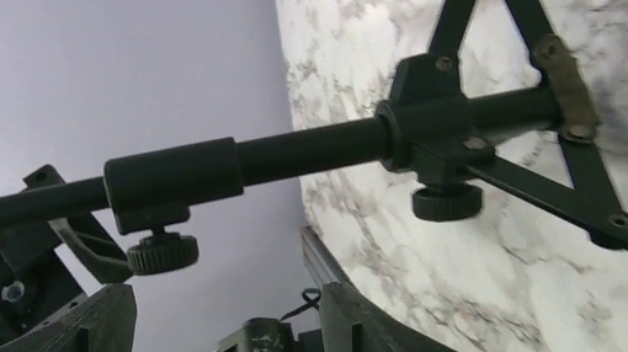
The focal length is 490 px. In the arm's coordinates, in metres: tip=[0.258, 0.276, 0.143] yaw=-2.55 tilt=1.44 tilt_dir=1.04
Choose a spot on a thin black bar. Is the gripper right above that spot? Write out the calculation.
Thin black bar: pixel (453, 21)
Going straight down, the gripper lands at: (627, 232)
Gap right in the picture ≈ -0.068 m
Gap up in the picture ≈ 0.024 m
Picture right, in the arm's axes = (cos(yaw), sin(yaw)) = (cos(-2.55), sin(-2.55)) = (-0.830, -0.558)
Picture up, in the arm's axes = (-sin(yaw), cos(yaw)) = (0.558, -0.830)
Move = gap right * picture right + gap up * picture up = -0.068 * (-0.830, -0.558) + 0.024 * (0.558, -0.830) = (0.070, 0.018) m
New position = tip + move = (0.258, 0.276) + (0.070, 0.018) = (0.328, 0.294) m
Distance to move = sqrt(0.070^2 + 0.018^2) = 0.072 m
Lined up (within 0.02 m)? 0.072 >= 0.02, so no
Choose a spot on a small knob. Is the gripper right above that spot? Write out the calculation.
Small knob: pixel (456, 202)
Going straight down, the gripper lands at: (627, 232)
Gap right in the picture ≈ -0.016 m
Gap up in the picture ≈ 0.007 m
Picture right, in the arm's axes = (cos(yaw), sin(yaw)) = (cos(-2.55), sin(-2.55)) = (-0.830, -0.558)
Picture up, in the arm's axes = (-sin(yaw), cos(yaw)) = (0.558, -0.830)
Move = gap right * picture right + gap up * picture up = -0.016 * (-0.830, -0.558) + 0.007 * (0.558, -0.830) = (0.017, 0.003) m
New position = tip + move = (0.258, 0.276) + (0.017, 0.003) = (0.275, 0.279) m
Distance to move = sqrt(0.017^2 + 0.003^2) = 0.017 m
Lined up (within 0.02 m)? 0.017 < 0.02, so yes
